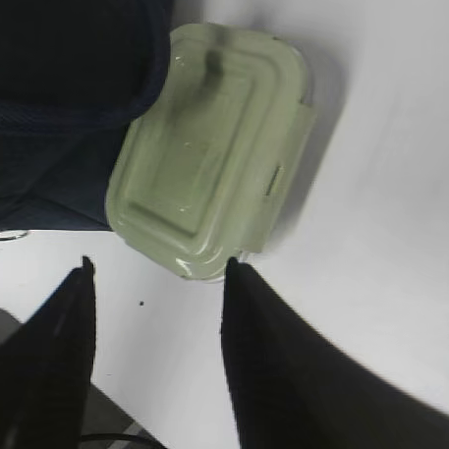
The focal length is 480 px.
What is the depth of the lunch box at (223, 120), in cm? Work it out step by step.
True size ~ 14.5 cm
Opposite edges: (166, 268), (258, 32)
Size in the image = sqrt((258 - 166)**2 + (268 - 32)**2) = 253 px
Distance = focal length * true size / size in the image = 480 * 14.5 / 253 = 27.5 cm
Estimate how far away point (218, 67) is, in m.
0.277
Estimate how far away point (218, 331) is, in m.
0.329
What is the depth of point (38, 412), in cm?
6.7
